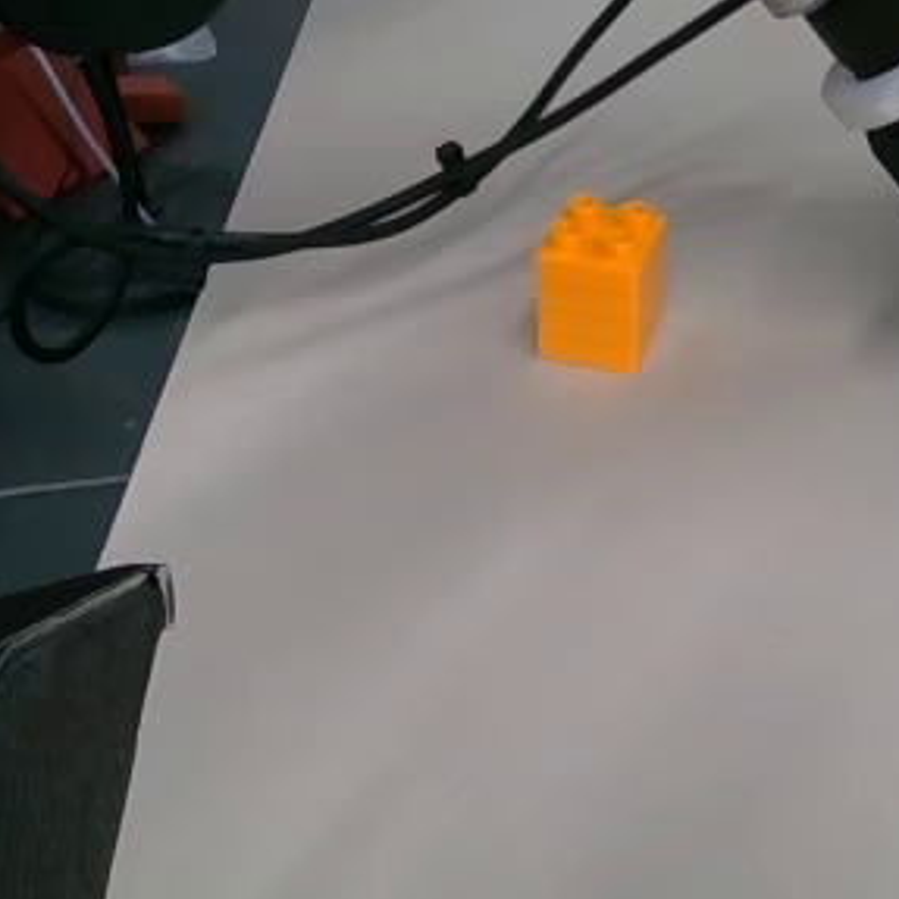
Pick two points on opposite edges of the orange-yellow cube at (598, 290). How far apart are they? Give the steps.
True size ≈ 4.6 cm
Edges: (594, 366), (604, 200)
Size in the image = √((604 - 594)² + (366 - 200)²) = 166 px
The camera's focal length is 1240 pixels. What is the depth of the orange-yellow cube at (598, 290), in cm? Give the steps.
Depth = focal length · true size / size in the image = 1240 · 4.6 / 166 = 34.4 cm
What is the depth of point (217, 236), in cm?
39.0
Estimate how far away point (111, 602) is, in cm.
8.7
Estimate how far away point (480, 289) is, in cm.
38.6
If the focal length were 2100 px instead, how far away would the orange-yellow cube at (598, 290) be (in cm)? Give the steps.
Depth = focal length · true size / size in the image = 2100 · 4.6 / 166 = 58.2 cm
